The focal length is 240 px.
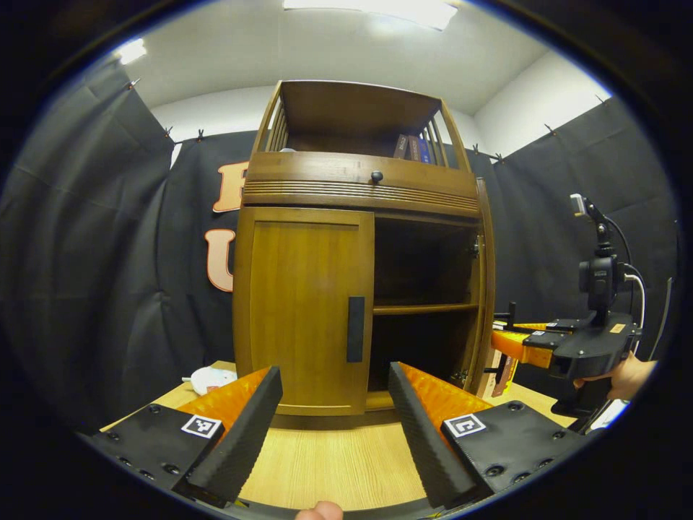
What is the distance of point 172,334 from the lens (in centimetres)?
83.4

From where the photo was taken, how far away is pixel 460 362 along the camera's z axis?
533 millimetres

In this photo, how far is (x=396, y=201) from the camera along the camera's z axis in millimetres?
491

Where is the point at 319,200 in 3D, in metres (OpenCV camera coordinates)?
(-0.056, -0.142, 0.467)

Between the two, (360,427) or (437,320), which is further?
(437,320)

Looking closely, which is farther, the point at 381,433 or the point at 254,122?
the point at 254,122

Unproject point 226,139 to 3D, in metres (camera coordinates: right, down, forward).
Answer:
(-0.670, -0.782, 1.014)

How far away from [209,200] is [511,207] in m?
1.669

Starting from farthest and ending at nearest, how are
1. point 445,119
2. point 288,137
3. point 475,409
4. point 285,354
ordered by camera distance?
point 288,137 > point 445,119 > point 285,354 > point 475,409

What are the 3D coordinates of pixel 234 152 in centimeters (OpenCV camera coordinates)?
(-59.2, -66.3, 100.7)

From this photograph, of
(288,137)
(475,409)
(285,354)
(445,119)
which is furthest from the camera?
(288,137)

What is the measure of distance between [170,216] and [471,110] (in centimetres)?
256.6

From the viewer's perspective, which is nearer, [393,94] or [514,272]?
[393,94]

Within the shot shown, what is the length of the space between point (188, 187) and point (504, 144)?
2181mm

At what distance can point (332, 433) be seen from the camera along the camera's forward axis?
461 mm

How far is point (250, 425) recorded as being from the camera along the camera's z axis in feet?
0.243

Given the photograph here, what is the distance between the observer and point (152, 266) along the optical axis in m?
0.796

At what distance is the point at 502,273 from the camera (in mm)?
1057

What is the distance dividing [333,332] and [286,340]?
0.324 feet

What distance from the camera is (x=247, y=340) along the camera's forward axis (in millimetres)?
417

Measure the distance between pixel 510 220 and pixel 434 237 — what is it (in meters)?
0.816

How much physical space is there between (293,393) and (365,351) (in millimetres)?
205

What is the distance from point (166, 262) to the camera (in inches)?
34.20
